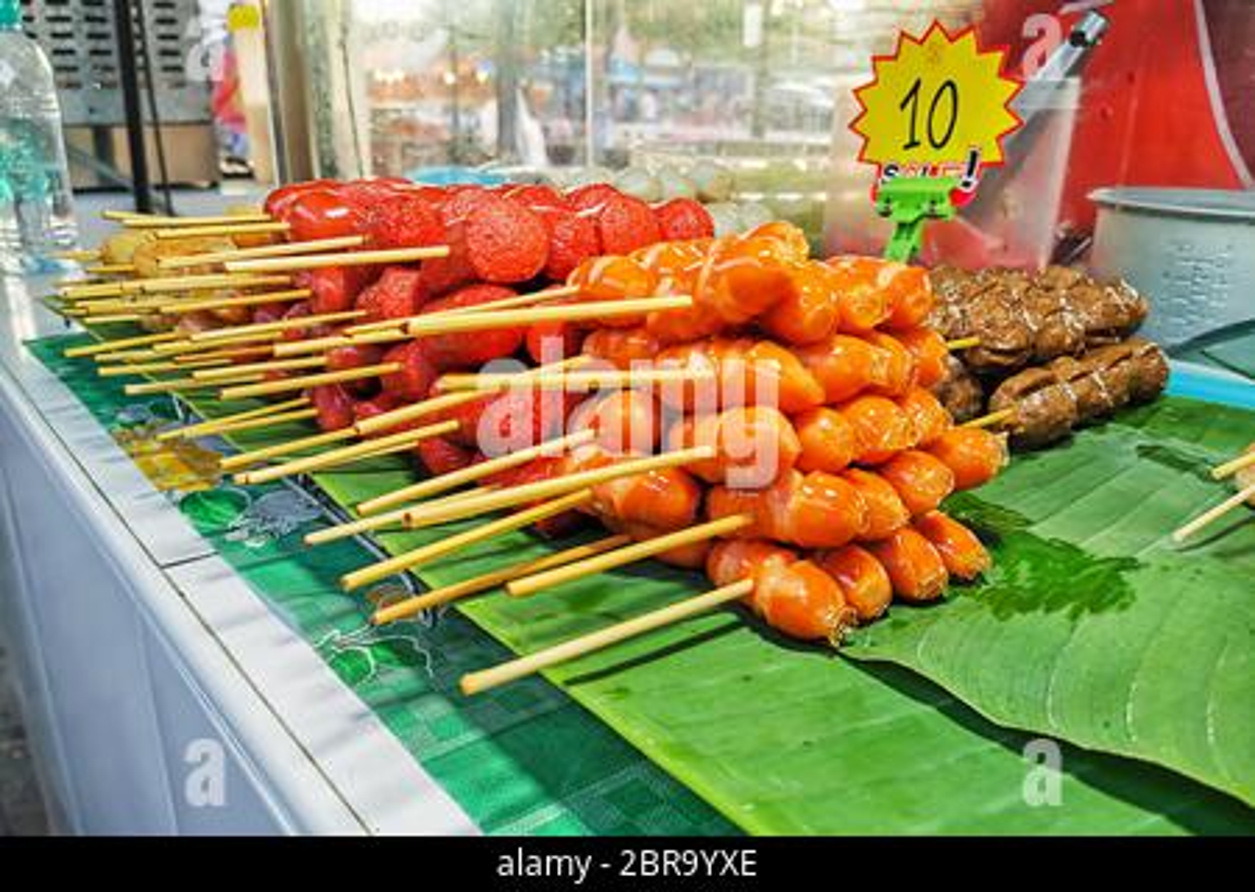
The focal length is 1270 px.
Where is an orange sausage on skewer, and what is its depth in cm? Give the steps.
Position in the image: (785, 589)
Opposite edges: (715, 547), (846, 628)
Size in pixels = sqrt((846 - 715)^2 + (628 - 547)^2) = 154 px
Physical size: about 4.6 cm
Distance from the camera = focal length * physical size / size in pixels = 1270 * 4.6 / 154 = 37.9 cm
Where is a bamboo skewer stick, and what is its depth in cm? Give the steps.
Position in the image: (550, 486)
Opposite edges: (405, 522), (712, 450)
Size in pixels = sqrt((712 - 405)^2 + (522 - 450)^2) = 315 px
Physical size: about 8.8 cm
Distance from the camera = focal length * physical size / size in pixels = 1270 * 8.8 / 315 = 35.5 cm
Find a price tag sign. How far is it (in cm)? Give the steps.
Position in the image: (938, 110)
Opposite edges: (879, 165), (1002, 51)
Size in pixels = sqrt((1002 - 879)^2 + (165 - 51)^2) = 168 px
Physical size: about 7.5 cm
Distance from the camera = focal length * physical size / size in pixels = 1270 * 7.5 / 168 = 56.7 cm
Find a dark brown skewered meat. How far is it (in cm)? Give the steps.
Position in the image: (1030, 316)
Opposite edges: (930, 316), (1144, 313)
Size in pixels = sqrt((1144 - 930)^2 + (316 - 313)^2) = 214 px
Physical size: about 9.8 cm
Distance from the camera = focal length * physical size / size in pixels = 1270 * 9.8 / 214 = 58.2 cm
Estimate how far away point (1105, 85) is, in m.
0.716
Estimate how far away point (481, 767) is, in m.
0.342
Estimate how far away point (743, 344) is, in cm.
39.6
